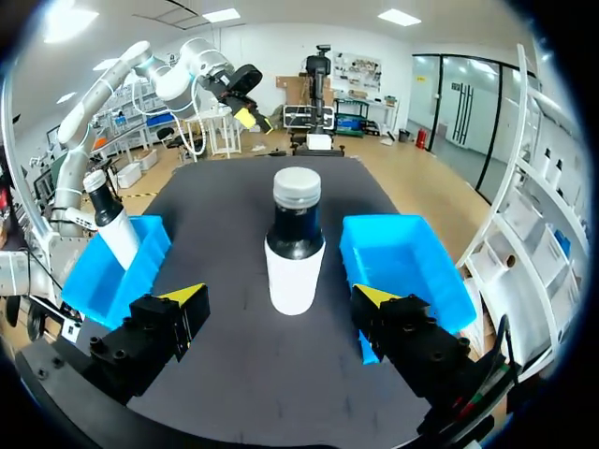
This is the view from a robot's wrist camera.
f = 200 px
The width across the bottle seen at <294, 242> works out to 60 mm.
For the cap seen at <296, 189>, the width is 39 mm.
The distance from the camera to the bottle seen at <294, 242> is 184 mm.
